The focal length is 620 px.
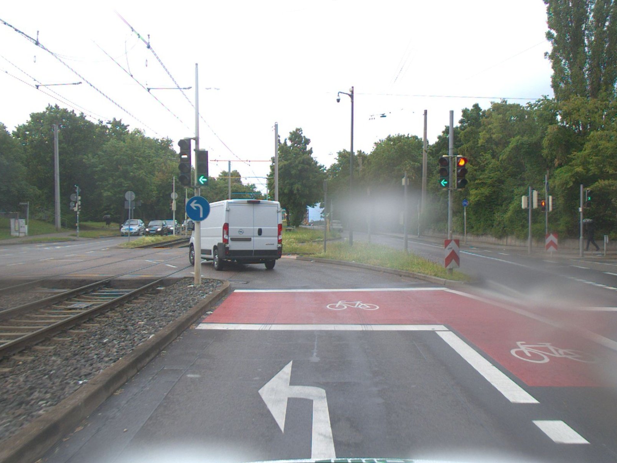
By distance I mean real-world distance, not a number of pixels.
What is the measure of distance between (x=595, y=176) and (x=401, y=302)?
29.6 m

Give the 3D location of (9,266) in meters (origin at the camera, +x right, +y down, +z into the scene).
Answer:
(-11.08, 1.22, 23.54)

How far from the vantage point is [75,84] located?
1920 centimetres

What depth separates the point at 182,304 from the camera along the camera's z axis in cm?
1082

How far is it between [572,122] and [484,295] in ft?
94.8

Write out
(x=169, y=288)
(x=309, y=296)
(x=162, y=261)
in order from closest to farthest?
1. (x=309, y=296)
2. (x=169, y=288)
3. (x=162, y=261)

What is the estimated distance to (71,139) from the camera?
7093cm

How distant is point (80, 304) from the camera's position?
13440mm

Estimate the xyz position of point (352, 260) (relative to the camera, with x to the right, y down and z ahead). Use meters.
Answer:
(1.58, 0.99, 22.28)

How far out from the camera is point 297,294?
44.8ft

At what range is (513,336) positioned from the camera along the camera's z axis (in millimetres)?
8723

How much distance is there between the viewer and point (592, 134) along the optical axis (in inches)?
1408

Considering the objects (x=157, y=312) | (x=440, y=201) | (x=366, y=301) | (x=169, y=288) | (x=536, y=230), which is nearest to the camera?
(x=157, y=312)

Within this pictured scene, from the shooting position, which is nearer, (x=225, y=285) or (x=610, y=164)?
(x=225, y=285)

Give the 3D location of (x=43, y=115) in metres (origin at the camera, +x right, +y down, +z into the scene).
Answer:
(-30.00, -12.54, 71.78)

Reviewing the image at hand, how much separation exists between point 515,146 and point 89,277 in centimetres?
3039

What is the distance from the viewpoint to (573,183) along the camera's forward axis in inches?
1400

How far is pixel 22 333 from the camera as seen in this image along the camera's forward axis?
1007cm

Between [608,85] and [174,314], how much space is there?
38.1m

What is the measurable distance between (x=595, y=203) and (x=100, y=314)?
105 feet

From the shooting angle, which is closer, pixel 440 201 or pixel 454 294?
pixel 454 294

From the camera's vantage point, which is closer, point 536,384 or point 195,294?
point 536,384

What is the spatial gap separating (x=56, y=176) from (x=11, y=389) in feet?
222
